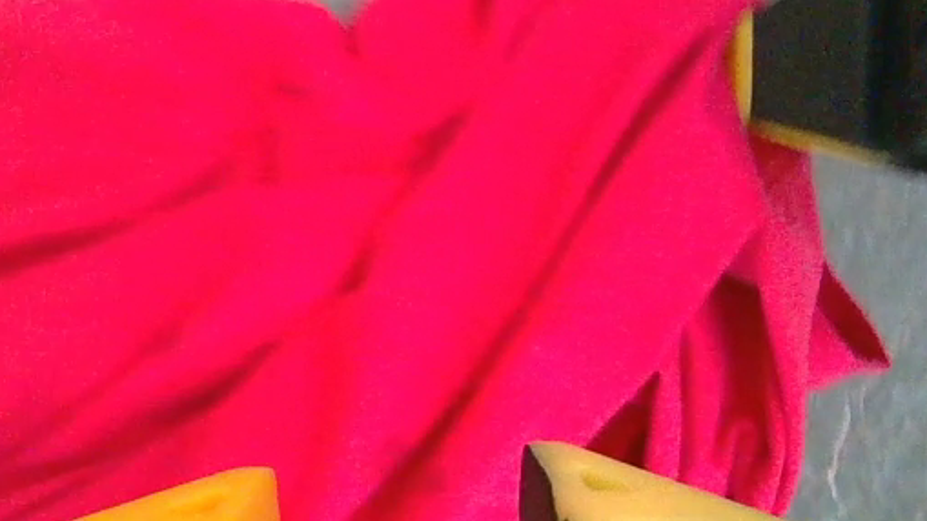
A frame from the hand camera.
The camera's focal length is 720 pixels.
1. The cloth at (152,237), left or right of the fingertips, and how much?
Left 7 centimetres
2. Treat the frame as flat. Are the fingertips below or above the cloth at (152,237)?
Below
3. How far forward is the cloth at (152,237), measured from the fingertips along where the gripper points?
11 centimetres
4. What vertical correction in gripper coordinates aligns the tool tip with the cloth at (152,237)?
Down 2 centimetres
